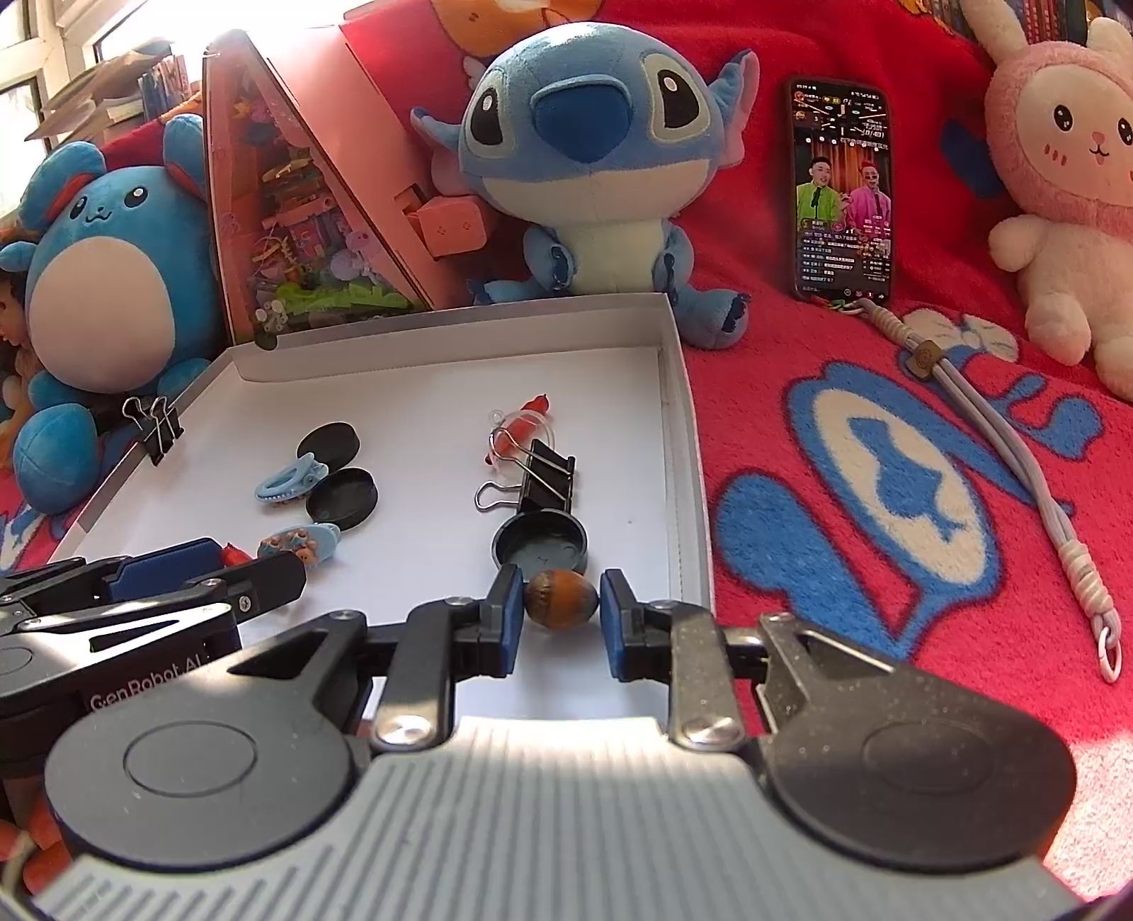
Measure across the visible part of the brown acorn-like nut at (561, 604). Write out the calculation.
Actual span ≈ 1.9 cm
Edges: (561, 569), (561, 630)
Apparent span = 630 − 569 = 61 px
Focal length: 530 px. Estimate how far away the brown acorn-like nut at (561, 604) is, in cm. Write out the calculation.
Depth = focal length × actual span ÷ apparent span = 530 × 1.9 ÷ 61 = 16.5 cm
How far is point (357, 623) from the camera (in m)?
0.085
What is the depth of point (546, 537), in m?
0.187
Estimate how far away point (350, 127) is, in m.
0.249
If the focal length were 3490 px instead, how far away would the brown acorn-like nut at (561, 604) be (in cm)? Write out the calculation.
Depth = focal length × actual span ÷ apparent span = 3490 × 1.9 ÷ 61 = 108.7 cm
